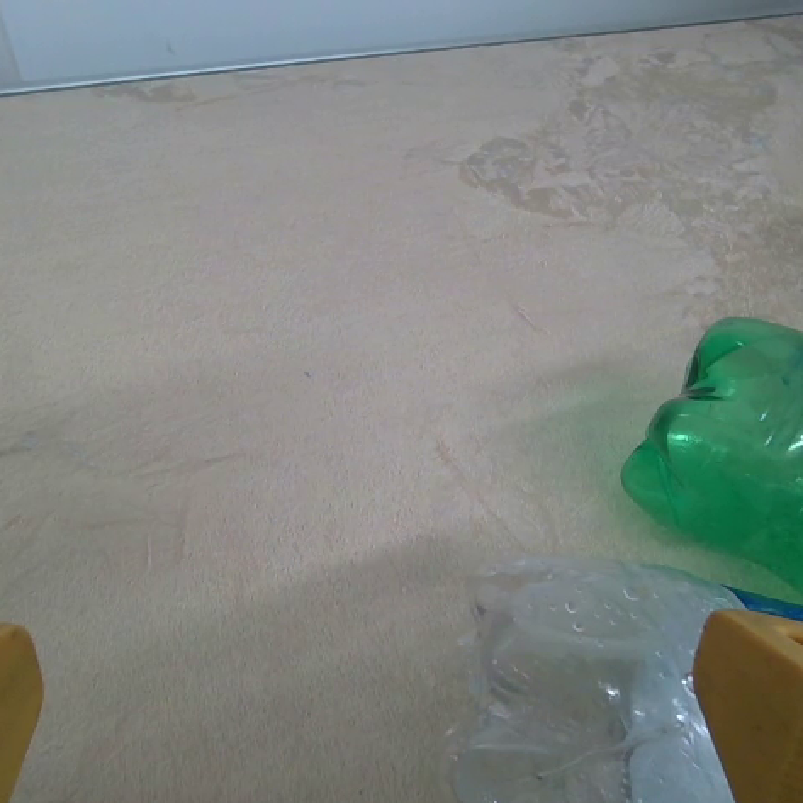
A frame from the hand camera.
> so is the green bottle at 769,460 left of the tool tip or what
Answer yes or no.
No
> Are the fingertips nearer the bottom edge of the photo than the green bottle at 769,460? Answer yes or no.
Yes
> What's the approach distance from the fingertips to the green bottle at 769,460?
Around 2.5 in
